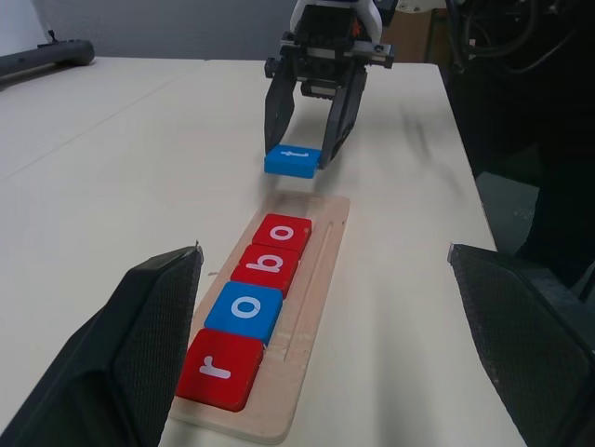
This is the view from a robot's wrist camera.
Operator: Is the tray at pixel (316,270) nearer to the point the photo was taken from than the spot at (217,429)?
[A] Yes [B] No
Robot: [B] No
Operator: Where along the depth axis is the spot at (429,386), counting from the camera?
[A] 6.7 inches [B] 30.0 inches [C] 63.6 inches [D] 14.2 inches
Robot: [A] 6.7 inches
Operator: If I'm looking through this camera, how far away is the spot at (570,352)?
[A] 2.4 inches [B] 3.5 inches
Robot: [A] 2.4 inches
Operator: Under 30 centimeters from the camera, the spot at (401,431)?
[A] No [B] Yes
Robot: [B] Yes
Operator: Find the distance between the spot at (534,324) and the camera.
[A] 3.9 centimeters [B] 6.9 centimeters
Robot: [B] 6.9 centimeters
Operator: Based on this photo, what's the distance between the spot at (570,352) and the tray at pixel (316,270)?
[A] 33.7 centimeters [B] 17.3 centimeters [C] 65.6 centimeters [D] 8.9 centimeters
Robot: [B] 17.3 centimeters
